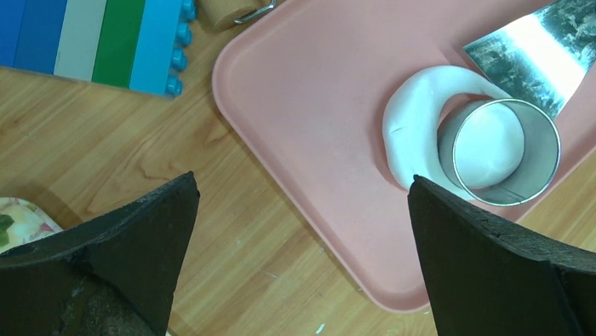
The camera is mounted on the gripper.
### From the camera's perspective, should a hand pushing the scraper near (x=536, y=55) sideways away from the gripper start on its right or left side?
left

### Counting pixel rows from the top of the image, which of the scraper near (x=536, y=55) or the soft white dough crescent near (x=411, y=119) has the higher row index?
the soft white dough crescent

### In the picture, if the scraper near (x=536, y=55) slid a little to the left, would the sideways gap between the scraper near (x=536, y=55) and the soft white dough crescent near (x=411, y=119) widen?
no

